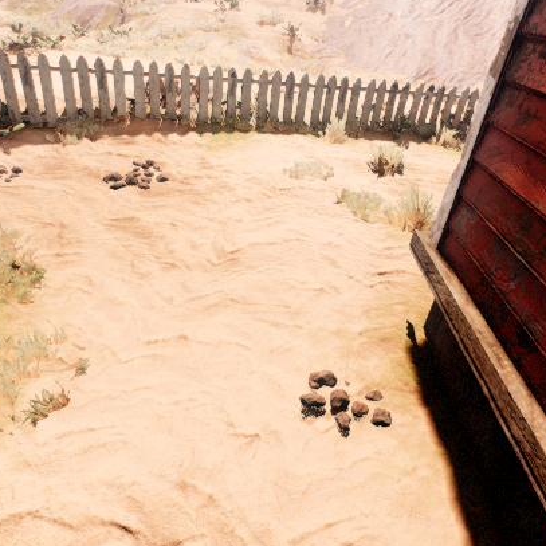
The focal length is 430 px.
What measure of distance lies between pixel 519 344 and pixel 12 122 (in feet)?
23.7

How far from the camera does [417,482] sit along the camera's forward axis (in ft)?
7.33

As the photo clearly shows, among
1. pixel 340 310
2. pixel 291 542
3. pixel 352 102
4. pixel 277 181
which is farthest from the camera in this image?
pixel 352 102

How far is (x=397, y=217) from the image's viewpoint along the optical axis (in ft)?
16.0

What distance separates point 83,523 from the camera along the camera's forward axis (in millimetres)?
2060

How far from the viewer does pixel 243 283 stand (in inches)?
143

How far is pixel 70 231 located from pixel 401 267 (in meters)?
3.21

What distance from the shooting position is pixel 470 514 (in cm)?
212

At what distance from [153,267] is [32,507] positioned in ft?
7.14

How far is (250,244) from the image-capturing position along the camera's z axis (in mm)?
4242

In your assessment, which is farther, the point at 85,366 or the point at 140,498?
the point at 85,366

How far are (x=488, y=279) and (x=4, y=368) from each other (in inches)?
111

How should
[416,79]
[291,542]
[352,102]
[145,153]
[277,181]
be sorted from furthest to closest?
[416,79] > [352,102] > [145,153] > [277,181] > [291,542]

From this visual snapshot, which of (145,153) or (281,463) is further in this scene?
(145,153)

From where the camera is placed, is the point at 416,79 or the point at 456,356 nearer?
the point at 456,356

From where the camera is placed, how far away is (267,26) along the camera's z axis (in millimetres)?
13706

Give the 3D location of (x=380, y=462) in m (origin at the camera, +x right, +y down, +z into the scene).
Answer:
(0.59, 1.04, 2.35)

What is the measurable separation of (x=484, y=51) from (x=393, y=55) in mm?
2652

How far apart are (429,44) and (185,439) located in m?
14.6

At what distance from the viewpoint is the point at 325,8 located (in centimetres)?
1487

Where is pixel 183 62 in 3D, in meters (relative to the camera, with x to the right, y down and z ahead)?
(-2.44, -5.76, 11.73)

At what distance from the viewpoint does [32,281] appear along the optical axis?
3475 millimetres

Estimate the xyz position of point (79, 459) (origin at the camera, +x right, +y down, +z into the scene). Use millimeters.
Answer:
(-1039, 1004, 2339)
